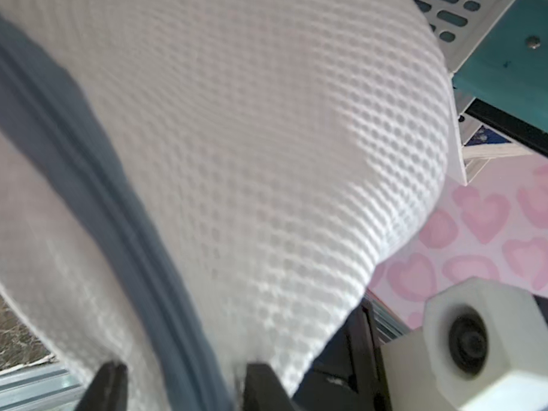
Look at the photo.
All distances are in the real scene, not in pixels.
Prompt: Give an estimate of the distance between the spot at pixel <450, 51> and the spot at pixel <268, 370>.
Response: About 28.4 cm apart.

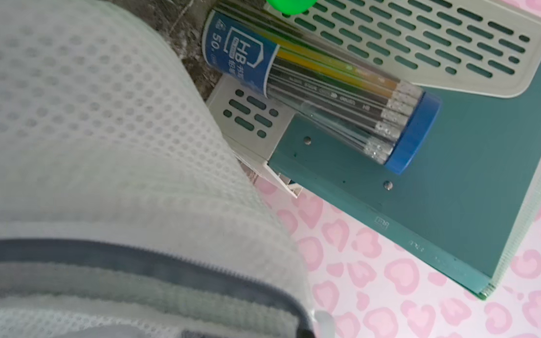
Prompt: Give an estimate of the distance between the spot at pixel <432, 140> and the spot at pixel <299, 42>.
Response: About 15.3 cm apart.

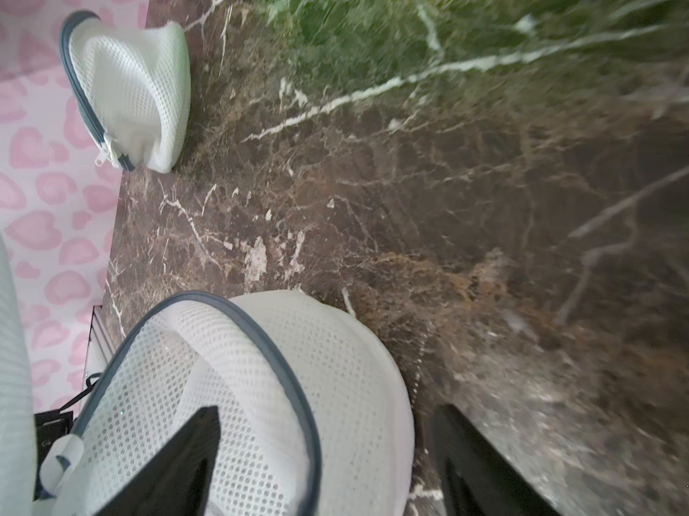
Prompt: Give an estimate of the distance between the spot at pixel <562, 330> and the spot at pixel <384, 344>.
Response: About 8.5 cm apart.

